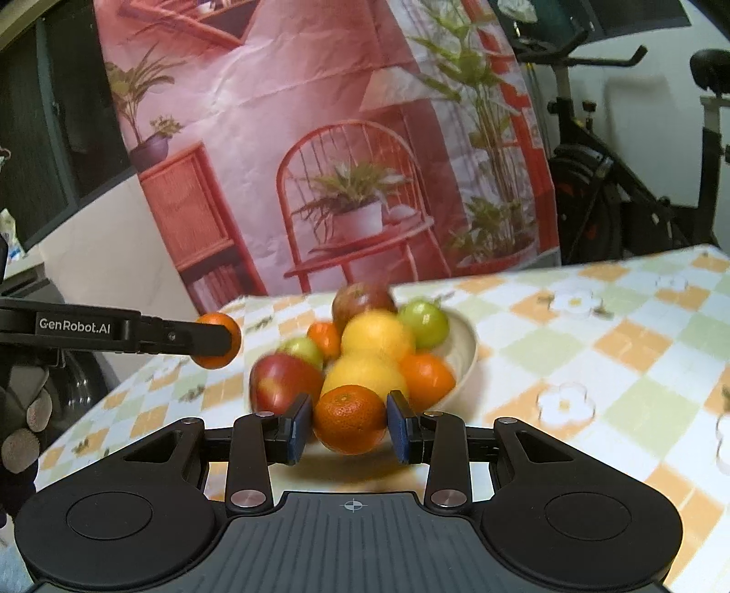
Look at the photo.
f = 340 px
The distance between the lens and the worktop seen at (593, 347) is 0.217 metres.
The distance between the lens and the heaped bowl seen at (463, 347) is 0.263 metres.
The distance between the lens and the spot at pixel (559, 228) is 1.111 metres.
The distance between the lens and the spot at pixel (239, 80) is 0.718 metres.
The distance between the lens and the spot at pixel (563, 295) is 0.298 metres.
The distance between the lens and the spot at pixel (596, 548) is 0.034 metres.
